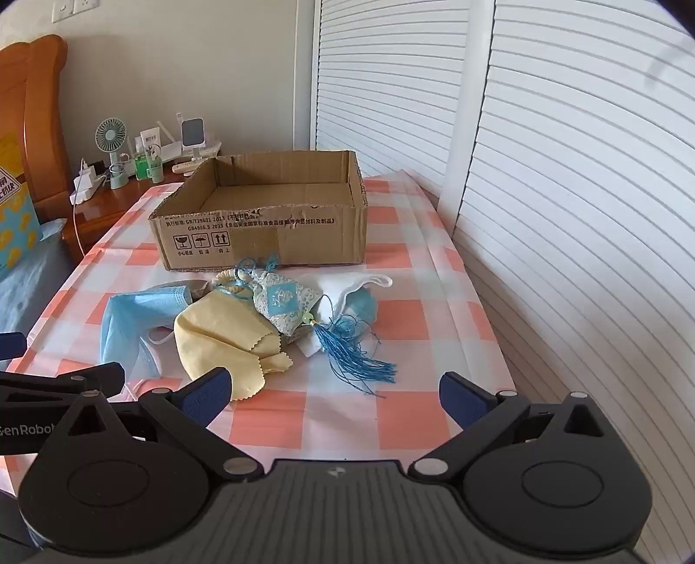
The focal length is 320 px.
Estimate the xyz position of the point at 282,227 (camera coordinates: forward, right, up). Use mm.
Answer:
(344, -58, 76)

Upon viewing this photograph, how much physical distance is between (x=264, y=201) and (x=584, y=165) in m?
0.46

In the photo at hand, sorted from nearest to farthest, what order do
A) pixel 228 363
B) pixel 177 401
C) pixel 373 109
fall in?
pixel 177 401 → pixel 228 363 → pixel 373 109

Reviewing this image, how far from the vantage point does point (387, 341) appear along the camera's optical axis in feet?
0.98

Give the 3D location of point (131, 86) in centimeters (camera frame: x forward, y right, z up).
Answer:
(73.0, -67.3, 69.3)

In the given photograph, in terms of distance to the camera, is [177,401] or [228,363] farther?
[228,363]

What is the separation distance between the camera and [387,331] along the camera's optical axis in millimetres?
308

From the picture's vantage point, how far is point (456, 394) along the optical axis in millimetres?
110

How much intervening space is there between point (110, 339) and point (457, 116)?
53.7 cm

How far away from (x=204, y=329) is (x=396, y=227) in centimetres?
31.1

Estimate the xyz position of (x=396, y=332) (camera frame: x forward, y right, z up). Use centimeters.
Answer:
(30.7, 5.7, -3.4)

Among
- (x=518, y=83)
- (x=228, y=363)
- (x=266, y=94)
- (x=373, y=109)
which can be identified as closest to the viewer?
(x=228, y=363)

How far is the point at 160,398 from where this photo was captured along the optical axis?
0.255ft

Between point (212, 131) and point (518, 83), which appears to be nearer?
point (518, 83)

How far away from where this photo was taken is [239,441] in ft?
0.71

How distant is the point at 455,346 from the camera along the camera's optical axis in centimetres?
29.5

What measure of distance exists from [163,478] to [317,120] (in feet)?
3.87

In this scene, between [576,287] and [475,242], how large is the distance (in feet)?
0.62

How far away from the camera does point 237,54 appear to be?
82.2 cm

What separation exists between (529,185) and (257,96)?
0.98 metres

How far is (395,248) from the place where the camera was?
418mm

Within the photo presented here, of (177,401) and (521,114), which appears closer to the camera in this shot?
(177,401)

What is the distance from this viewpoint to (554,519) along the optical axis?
0.115 feet
